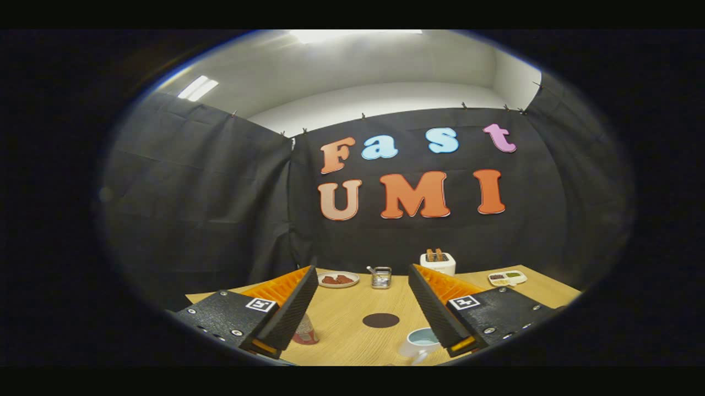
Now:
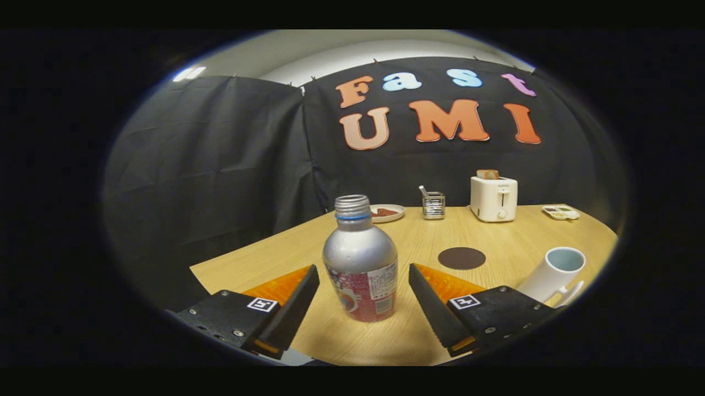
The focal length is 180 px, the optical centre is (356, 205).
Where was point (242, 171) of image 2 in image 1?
[226, 223]
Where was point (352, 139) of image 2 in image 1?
[326, 208]
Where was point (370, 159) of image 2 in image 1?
[340, 228]
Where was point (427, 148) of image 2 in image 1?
[390, 224]
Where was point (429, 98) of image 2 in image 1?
[400, 171]
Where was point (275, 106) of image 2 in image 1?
[264, 160]
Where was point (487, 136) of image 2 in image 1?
[447, 212]
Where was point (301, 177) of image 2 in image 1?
[278, 236]
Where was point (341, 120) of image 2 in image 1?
[320, 187]
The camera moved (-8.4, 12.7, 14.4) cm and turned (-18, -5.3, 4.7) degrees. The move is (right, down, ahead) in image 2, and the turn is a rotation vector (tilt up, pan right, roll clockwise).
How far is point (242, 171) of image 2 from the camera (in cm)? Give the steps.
Same point in image 1: (226, 223)
Lens distortion: too large to triangulate
Depth by eye ≈ 96.7 cm
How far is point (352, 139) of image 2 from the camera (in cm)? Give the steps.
Same point in image 1: (326, 208)
Lens distortion: too large to triangulate
Depth by eye ≈ 115.2 cm
